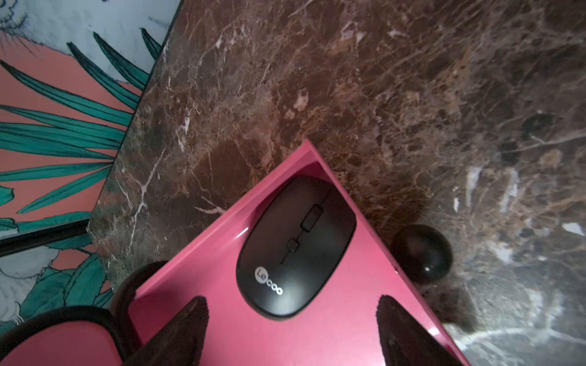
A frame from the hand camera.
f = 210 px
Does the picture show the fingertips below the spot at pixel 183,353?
no

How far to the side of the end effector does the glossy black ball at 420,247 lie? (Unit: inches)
right: 2.7

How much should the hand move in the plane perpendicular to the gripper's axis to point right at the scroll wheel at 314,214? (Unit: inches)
right: 0.5, then up: 0.7

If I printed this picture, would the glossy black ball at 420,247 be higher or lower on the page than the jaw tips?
higher

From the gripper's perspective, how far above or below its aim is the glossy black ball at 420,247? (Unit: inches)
up: 0.5

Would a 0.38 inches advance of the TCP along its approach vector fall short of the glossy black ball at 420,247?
yes

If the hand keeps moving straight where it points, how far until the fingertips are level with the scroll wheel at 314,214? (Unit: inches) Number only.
1.7

